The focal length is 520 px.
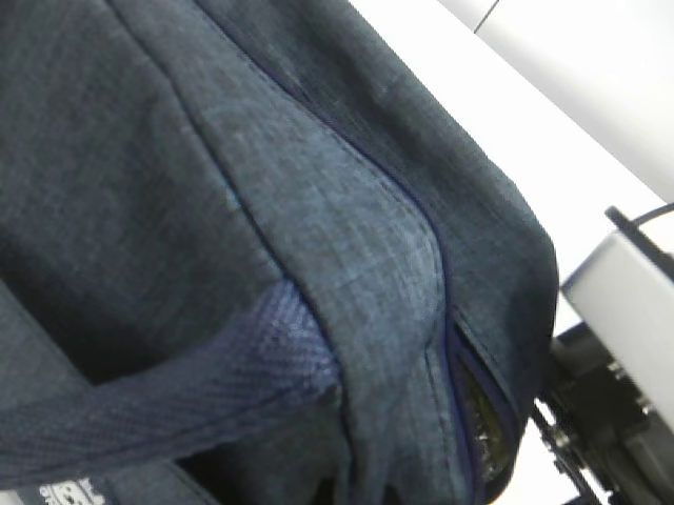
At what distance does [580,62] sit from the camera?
18.99 inches

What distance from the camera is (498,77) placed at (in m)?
0.43

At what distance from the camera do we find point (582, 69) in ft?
1.57

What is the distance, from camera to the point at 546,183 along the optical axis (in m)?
0.40

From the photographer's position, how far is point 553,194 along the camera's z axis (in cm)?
39.9

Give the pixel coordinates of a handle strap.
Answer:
(159, 390)
